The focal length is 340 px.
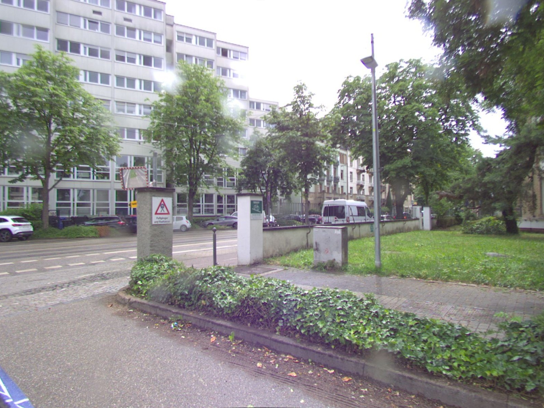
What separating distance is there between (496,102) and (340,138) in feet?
88.3

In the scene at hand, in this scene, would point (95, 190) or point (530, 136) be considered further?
point (95, 190)

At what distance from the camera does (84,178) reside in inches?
1389

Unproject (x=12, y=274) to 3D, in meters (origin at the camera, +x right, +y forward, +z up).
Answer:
(-7.31, 9.35, -1.94)

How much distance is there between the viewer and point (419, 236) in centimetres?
1699

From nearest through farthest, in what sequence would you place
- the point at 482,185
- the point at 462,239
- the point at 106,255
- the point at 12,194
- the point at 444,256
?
1. the point at 444,256
2. the point at 106,255
3. the point at 462,239
4. the point at 482,185
5. the point at 12,194

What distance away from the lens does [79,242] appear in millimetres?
20146

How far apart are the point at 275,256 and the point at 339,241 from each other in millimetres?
2412

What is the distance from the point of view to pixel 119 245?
17855 millimetres

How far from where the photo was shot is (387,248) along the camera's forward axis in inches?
460

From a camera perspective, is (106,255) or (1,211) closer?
(106,255)

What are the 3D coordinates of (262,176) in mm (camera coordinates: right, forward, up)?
(-1221, 44544, 3485)

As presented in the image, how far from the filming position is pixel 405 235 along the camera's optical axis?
1852 cm

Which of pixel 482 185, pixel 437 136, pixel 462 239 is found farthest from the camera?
pixel 437 136

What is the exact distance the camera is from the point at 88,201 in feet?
130

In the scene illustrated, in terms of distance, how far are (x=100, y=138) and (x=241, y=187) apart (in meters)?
21.5

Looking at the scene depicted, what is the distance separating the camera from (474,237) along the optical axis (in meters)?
16.6

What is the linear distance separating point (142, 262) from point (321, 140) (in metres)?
12.2

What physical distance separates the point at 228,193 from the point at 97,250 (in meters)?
33.1

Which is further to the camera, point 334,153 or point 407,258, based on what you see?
point 334,153

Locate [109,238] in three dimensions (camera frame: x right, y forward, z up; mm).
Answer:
(-11542, 23782, -2402)

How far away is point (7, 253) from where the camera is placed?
14.0 meters

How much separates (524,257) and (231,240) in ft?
47.9
